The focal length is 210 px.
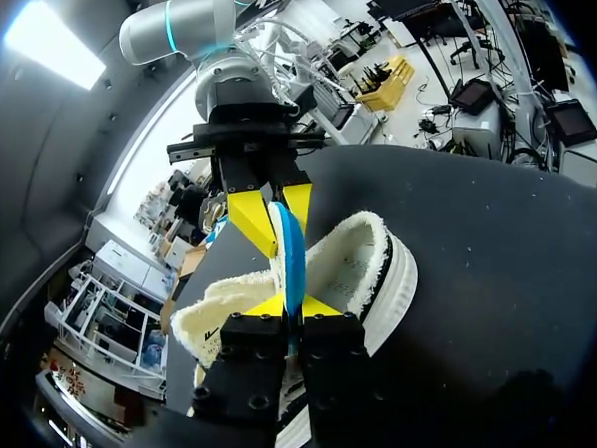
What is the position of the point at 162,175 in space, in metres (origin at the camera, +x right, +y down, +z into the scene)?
(-3.004, -1.059, 3.893)

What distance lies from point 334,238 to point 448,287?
0.094 m

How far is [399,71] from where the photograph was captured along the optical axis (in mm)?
1673

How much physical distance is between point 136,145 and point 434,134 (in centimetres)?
501.8

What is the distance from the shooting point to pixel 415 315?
122 millimetres

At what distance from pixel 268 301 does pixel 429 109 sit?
189.1 centimetres

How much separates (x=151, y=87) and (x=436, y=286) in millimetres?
4977

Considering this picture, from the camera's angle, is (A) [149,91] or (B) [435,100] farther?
(A) [149,91]

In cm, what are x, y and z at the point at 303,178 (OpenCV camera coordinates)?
(0.3, -3.1, 14.4)

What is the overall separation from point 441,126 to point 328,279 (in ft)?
5.091

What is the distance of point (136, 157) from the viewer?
11.440ft

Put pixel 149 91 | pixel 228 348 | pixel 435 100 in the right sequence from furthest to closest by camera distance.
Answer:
pixel 149 91
pixel 435 100
pixel 228 348

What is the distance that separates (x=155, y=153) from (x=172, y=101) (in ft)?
3.978

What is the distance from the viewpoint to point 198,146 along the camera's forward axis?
0.466 feet

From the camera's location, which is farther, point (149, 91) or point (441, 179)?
point (149, 91)

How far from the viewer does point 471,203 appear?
0.127 meters

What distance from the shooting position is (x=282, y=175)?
0.142 meters

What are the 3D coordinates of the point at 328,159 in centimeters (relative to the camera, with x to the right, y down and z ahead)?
(5.2, -11.1, 35.1)

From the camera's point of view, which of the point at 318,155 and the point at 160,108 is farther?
the point at 160,108

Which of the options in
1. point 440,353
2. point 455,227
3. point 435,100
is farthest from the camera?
point 435,100

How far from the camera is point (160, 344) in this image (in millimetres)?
2241

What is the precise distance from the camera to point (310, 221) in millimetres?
286

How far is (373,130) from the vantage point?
164.3 cm
